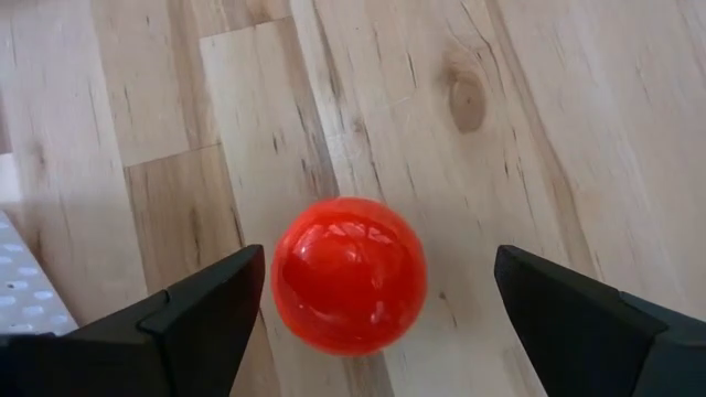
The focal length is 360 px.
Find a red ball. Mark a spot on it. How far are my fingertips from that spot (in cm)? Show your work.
Where the fingertips would meet: pixel (388, 264), depth: about 11.0 cm
Red ball: pixel (350, 274), depth: about 11.2 cm
Forward = object depth - fingertip depth = 11.2 - 11.0 = 0.2 cm
Right of the fingertips: about -1.2 cm
Down from the fingertips: about 0.4 cm
Distance = sqrt(forward^2 + right^2 + down^2) = sqrt(0.2^2 + (-1.2)^2 + 0.4^2) = 1.3 cm
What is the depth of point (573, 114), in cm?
16.0
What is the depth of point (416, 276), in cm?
11.9
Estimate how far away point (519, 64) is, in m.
0.162
